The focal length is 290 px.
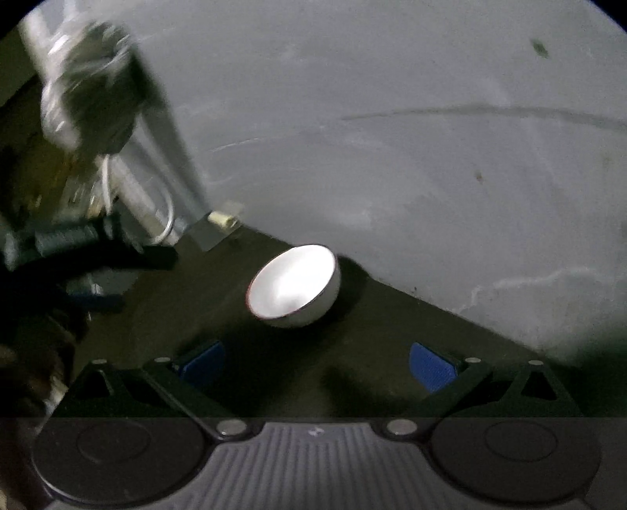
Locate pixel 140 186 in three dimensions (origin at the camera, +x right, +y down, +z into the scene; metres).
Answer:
(-0.527, -0.253, 0.719)

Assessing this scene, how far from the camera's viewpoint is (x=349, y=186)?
194 mm

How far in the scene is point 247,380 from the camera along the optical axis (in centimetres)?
23.1

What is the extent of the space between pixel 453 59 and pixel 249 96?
161mm

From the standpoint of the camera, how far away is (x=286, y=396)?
20.4cm

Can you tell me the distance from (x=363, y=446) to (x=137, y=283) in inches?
25.05

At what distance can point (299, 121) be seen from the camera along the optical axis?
175mm

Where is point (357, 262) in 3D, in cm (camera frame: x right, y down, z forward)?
(3.6, -0.9, 27.1)

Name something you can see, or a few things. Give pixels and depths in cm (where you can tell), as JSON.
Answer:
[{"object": "small white bowl", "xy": [294, 287], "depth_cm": 25.9}, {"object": "black table", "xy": [371, 354], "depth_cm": 20.0}, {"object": "hanging plastic bag", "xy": [89, 89]}]

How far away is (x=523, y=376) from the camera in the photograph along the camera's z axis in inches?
2.71

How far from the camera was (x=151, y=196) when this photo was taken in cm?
74.5

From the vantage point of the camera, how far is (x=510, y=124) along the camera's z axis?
8.1 cm

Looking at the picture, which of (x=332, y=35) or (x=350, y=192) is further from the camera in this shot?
(x=350, y=192)

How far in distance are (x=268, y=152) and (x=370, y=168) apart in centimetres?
11.5

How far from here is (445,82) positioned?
0.291 ft

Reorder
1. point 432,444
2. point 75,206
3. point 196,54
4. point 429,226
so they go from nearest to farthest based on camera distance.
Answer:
point 432,444 < point 429,226 < point 196,54 < point 75,206

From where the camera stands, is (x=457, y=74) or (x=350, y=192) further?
(x=350, y=192)

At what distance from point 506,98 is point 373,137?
78mm
